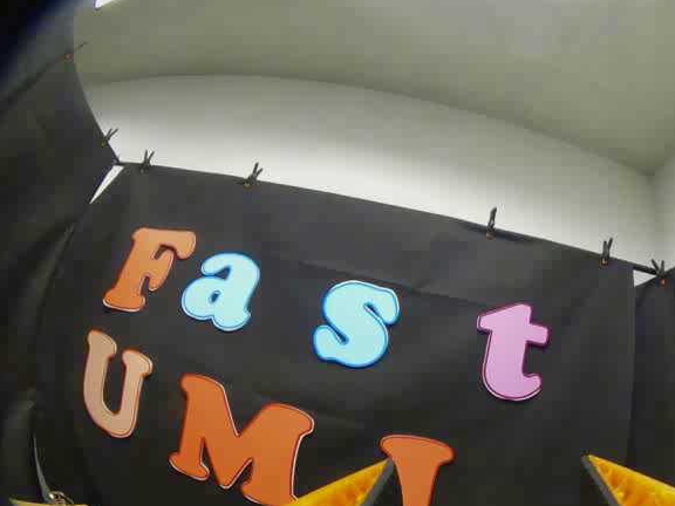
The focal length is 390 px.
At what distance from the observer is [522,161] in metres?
1.847

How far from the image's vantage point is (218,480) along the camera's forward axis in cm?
70.0

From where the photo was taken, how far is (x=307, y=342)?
0.847m

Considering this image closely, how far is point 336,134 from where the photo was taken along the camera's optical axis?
2040 mm

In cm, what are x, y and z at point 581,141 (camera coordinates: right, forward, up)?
(141.3, 186.2, 85.3)

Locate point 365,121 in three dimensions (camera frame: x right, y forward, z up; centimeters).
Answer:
(10.0, 207.7, 86.4)

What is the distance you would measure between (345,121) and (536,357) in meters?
1.828

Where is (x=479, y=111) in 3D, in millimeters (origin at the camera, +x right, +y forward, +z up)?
(796, 2076, 1027)

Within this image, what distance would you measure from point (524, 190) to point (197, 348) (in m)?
1.693

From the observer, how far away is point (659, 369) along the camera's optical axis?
616 millimetres

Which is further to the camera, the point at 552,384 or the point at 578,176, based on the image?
the point at 578,176

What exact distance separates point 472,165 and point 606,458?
1691mm

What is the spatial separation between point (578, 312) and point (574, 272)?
0.439 feet

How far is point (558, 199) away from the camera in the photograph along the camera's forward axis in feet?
5.555

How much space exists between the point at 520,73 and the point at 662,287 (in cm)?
159.7

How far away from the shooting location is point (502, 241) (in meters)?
0.926

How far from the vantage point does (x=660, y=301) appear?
721 millimetres

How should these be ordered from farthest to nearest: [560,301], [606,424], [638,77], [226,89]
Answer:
[226,89] > [638,77] > [560,301] > [606,424]

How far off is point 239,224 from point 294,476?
30.61 inches

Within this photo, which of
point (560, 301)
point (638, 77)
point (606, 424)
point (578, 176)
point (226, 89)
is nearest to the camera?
point (606, 424)

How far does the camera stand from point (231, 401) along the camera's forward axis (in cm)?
79.7

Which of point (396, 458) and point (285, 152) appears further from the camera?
point (285, 152)

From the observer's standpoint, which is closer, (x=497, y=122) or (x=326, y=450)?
(x=326, y=450)
